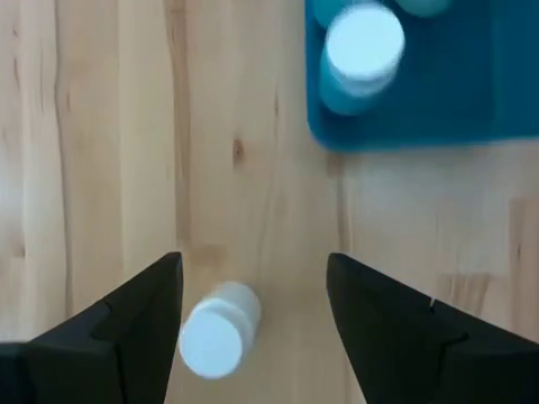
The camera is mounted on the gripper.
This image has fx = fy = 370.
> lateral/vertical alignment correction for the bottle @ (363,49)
right 2.7 in and up 2.7 in
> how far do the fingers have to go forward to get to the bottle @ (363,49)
approximately 5.0 in
